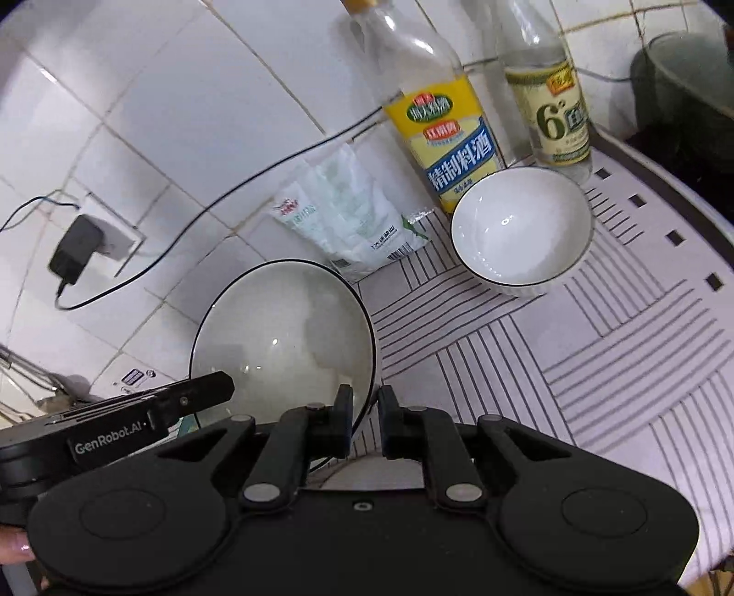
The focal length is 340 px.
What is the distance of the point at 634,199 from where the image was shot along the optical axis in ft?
0.792

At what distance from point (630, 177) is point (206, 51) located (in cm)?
43.8

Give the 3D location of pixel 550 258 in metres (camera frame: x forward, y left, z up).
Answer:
(0.261, -0.164, 0.051)

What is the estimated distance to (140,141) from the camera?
25.4 centimetres

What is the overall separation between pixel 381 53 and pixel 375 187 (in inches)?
5.37

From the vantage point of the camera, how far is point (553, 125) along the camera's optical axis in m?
0.240

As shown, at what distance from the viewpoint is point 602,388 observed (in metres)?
0.195

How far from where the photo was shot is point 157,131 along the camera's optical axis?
25.3 cm

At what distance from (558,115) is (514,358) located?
8.83 inches

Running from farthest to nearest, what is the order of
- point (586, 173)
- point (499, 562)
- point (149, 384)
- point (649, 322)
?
1. point (149, 384)
2. point (586, 173)
3. point (649, 322)
4. point (499, 562)

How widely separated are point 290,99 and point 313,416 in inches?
11.72

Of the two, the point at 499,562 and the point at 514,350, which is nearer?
the point at 499,562

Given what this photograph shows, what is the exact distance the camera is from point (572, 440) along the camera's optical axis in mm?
190

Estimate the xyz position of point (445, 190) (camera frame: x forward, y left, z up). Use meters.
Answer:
(0.299, -0.078, 0.120)

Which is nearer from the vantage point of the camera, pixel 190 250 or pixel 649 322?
pixel 649 322

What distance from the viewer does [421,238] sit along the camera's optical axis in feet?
1.196

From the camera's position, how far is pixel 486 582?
0.035 m

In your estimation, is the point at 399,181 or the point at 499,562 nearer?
the point at 499,562

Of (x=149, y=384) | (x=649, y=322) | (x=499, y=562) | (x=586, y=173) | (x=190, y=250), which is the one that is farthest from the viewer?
(x=149, y=384)

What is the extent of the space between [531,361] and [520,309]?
49 mm

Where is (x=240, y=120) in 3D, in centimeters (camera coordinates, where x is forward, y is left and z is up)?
(27.3, 12.0, 19.0)

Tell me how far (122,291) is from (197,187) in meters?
0.196

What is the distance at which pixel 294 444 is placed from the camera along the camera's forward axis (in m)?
0.076
